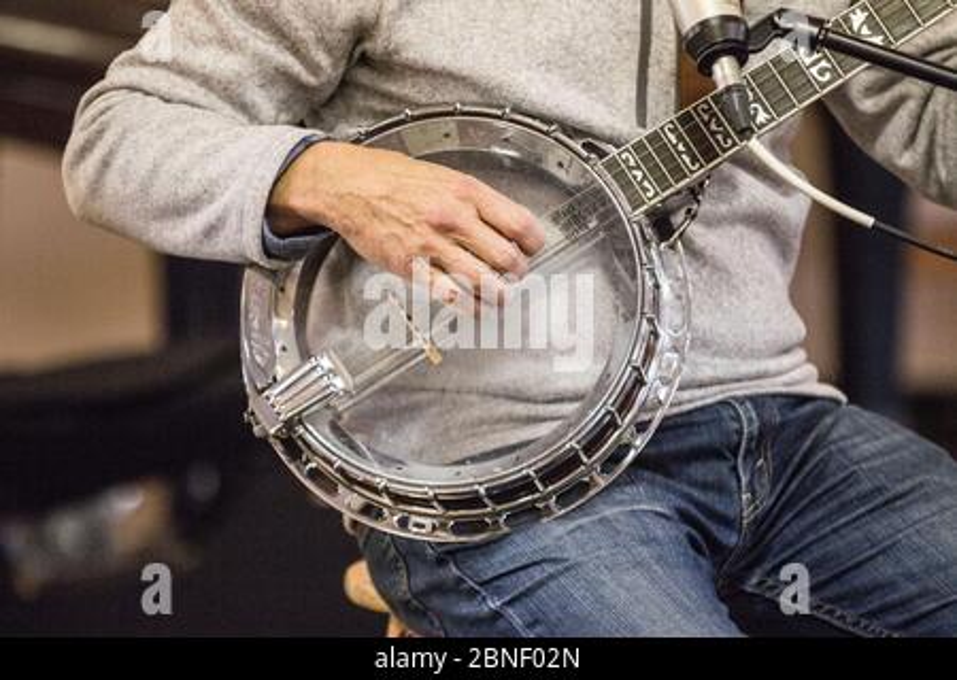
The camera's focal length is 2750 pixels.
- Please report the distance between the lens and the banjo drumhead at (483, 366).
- Its depth is about 181.0 centimeters.
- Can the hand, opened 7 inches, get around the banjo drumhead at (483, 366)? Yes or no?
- no
